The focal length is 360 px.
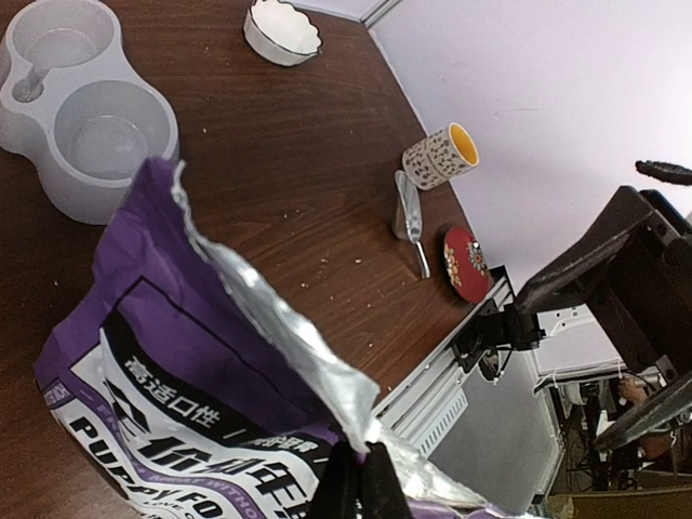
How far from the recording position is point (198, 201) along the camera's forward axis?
0.375m

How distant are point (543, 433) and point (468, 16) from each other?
1.013 meters

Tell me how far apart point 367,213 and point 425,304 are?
17.6cm

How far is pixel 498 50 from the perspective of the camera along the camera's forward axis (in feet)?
2.108

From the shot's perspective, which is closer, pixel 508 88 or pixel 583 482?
pixel 508 88

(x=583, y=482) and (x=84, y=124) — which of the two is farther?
(x=583, y=482)

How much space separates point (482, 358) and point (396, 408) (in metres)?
0.257

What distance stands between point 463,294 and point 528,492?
20.15 inches

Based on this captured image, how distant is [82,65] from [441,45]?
0.731m

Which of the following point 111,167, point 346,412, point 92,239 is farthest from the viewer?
point 111,167

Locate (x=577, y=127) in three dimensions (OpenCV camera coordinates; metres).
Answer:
(0.447, -0.288, 0.600)

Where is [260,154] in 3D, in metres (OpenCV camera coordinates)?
(-0.125, -0.153, 0.450)

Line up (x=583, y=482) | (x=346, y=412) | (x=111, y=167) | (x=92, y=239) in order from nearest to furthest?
(x=346, y=412) < (x=92, y=239) < (x=111, y=167) < (x=583, y=482)

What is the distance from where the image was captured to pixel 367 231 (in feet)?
1.787

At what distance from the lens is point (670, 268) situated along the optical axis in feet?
0.405

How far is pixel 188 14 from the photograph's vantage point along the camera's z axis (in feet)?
1.386

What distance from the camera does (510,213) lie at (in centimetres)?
75.5

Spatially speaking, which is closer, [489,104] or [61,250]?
[61,250]

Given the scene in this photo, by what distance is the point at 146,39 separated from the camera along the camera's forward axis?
36.8 cm

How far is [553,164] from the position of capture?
0.659 m

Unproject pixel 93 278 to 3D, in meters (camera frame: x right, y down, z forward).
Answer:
(-0.245, 0.007, 0.281)

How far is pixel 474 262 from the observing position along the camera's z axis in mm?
721

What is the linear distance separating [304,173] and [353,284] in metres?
0.169
